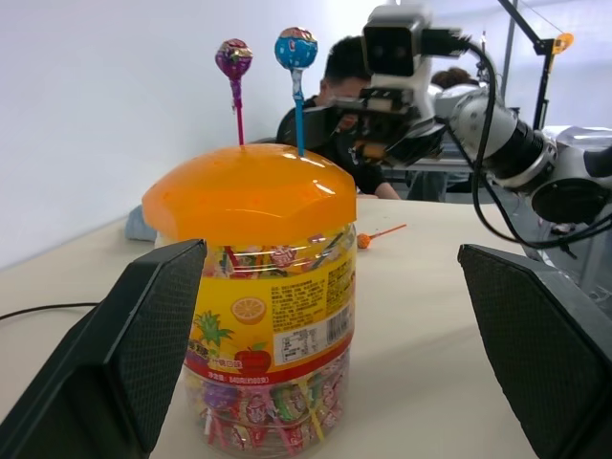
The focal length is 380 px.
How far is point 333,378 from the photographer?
0.277 m

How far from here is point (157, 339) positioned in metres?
0.070

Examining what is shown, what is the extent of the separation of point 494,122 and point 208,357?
31.0 cm

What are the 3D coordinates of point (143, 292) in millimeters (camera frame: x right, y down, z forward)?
(-29, 11, 67)

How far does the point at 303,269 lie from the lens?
0.723ft

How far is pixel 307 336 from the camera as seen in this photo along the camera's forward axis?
239mm

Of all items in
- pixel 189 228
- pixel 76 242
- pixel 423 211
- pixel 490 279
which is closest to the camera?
pixel 490 279

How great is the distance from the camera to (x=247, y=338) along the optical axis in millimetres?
228

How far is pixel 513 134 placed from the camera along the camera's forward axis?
0.344 m

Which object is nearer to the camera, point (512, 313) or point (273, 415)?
point (512, 313)

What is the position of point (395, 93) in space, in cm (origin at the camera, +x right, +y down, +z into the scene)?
(7.0, -10.8, 29.3)

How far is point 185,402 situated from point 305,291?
17.8 cm

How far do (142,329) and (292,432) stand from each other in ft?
0.793

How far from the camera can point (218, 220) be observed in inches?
8.05

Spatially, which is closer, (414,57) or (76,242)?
(414,57)

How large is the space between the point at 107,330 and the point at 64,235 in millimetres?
713

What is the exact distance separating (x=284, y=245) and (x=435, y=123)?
0.177m

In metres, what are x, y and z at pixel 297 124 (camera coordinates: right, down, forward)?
(-0.005, -0.067, 0.237)

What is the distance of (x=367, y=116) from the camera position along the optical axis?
30.6 cm

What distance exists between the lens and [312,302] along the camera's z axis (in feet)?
0.757

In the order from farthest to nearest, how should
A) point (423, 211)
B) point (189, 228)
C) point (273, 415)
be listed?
point (423, 211)
point (273, 415)
point (189, 228)

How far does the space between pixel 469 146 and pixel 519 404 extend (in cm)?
32.4

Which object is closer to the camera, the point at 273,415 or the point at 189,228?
the point at 189,228
